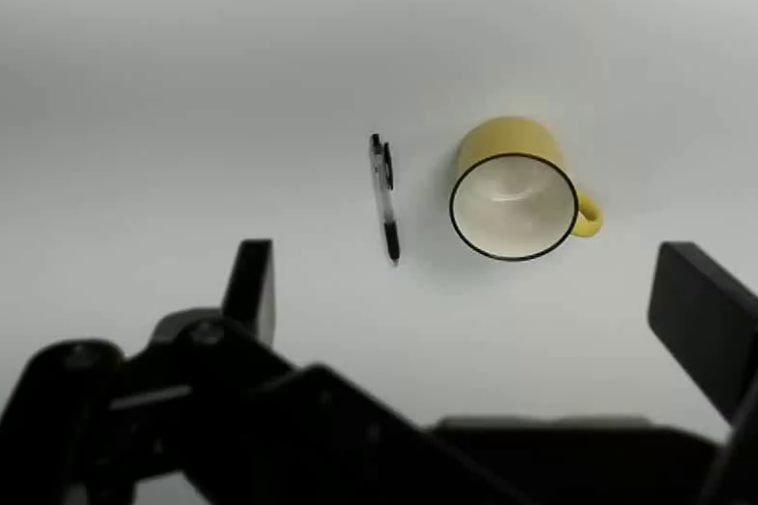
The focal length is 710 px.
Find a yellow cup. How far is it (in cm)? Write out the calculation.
Pixel: (517, 205)
Edges: (471, 131), (547, 251)
Size in the image = sqrt((547 - 471)^2 + (251 - 131)^2) = 142 px
Real size: about 11.5 cm
Depth = focal length * real size / size in the image = 710 * 11.5 / 142 = 57.5 cm
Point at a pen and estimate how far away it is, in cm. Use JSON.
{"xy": [381, 149], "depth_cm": 63.2}
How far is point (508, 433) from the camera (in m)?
0.09
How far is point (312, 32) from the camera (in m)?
0.59
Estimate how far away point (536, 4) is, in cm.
54.9
